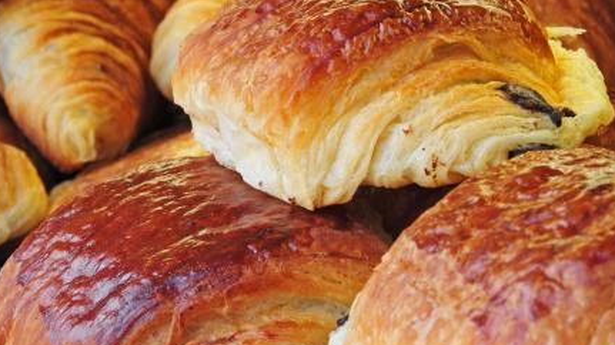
The distance between the lens and the soft pastry roll at pixel column 378, row 76 is 47.3 cm.
